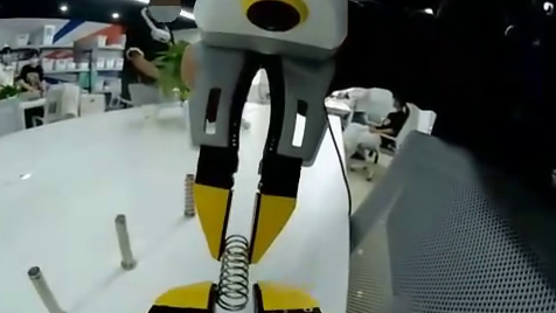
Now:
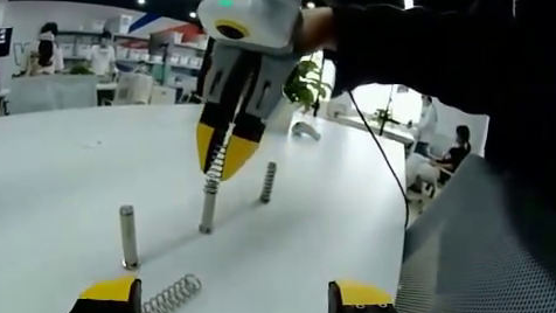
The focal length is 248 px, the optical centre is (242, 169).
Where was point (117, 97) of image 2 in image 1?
[47, 113]
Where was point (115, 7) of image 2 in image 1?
[38, 18]
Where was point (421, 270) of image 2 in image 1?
[372, 263]
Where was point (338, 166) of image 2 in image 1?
hidden
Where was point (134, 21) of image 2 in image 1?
[58, 30]
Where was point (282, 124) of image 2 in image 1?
hidden
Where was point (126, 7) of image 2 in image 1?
[50, 17]
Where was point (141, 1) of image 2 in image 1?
[64, 8]
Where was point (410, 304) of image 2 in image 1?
[366, 303]
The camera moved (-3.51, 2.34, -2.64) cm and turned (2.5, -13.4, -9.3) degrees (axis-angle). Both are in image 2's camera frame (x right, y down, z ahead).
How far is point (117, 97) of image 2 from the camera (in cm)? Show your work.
In image 1: (47, 113)
Lens distortion: too large to triangulate
Estimated depth ≈ 260.3 cm
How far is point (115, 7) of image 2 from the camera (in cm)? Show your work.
In image 1: (38, 18)
Lens distortion: too large to triangulate
Estimated depth ≈ 333.3 cm
